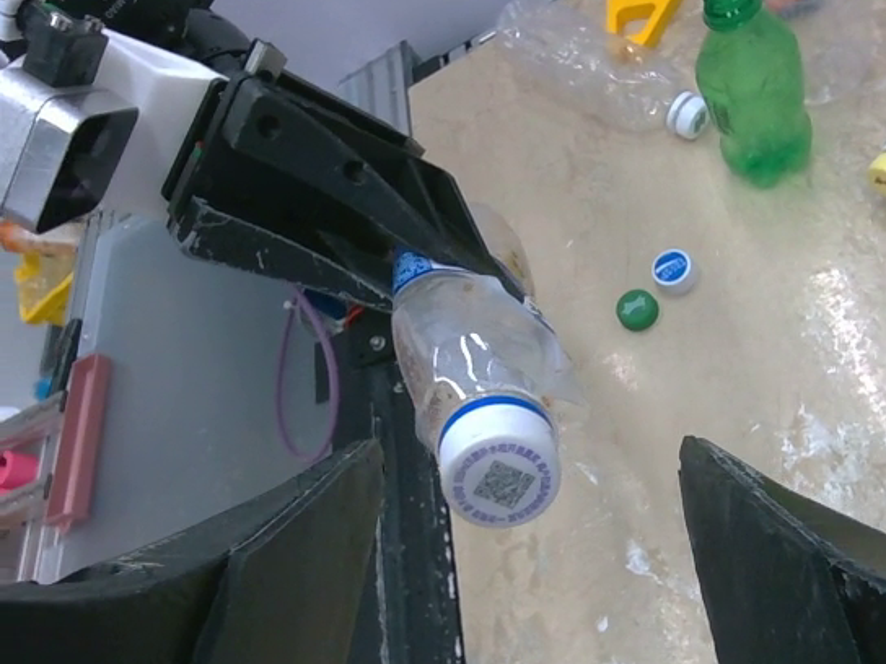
Prompt: Is the white cap @ [497, 451]'s pixel column index in the image higher than the green bottle @ [751, 65]'s?
Response: no

Prompt: If you cut the photo vertically between the green bottle @ [751, 65] and the white cap @ [497, 451], would the white cap @ [497, 451] be on the right-hand piece?
Response: no

